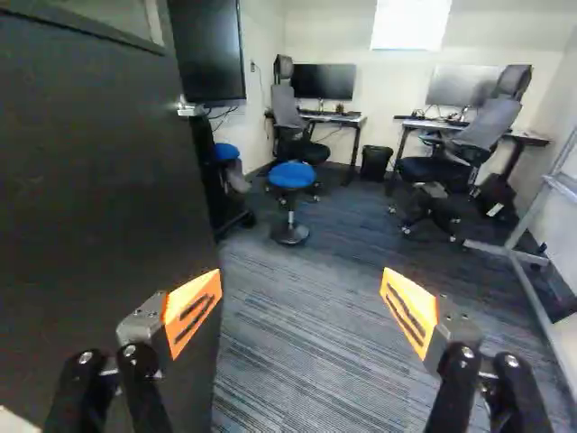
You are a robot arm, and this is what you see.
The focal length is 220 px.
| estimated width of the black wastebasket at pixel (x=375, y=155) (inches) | 11.9 |
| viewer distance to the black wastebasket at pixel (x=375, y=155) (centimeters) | 269.9 |
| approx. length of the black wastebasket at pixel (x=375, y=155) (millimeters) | 424 |
